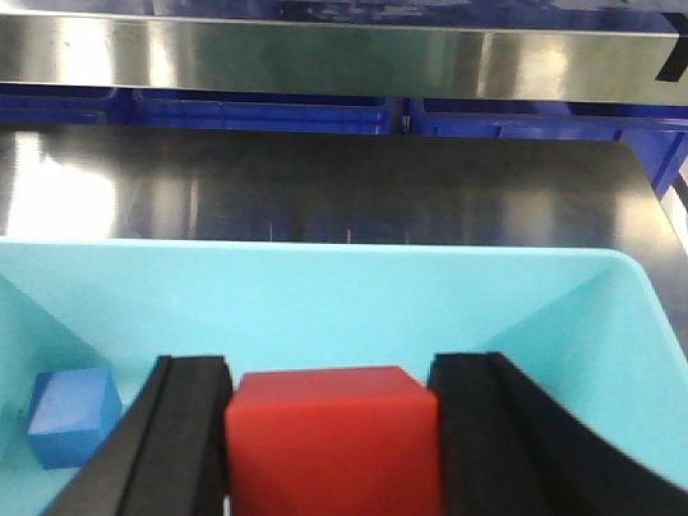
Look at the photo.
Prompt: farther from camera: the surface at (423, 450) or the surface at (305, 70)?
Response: surface at (305, 70)

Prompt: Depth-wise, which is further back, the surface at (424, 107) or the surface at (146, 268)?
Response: surface at (424, 107)

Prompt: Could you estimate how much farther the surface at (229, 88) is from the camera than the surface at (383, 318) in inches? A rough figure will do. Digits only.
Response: 6

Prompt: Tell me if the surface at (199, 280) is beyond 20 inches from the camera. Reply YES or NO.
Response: NO

